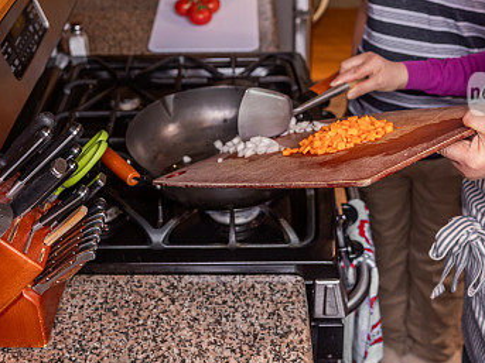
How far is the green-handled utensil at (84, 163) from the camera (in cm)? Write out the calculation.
Opposite edges: (108, 134), (55, 192)
Real size ≈ 12.7 cm
Size in pixels = √((108 - 55)² + (192 - 134)²) = 79 px
Focal length ≈ 700 px
Distance from the camera = focal length × real size / size in pixels = 700 × 12.7 / 79 = 112.5 cm
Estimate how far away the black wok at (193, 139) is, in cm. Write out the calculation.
Opposite edges: (128, 124), (271, 196)
Real size ≈ 33.8 cm
Size in pixels = √((271 - 128)² + (196 - 124)²) = 160 px
Distance from the camera = focal length × real size / size in pixels = 700 × 33.8 / 160 = 147.9 cm
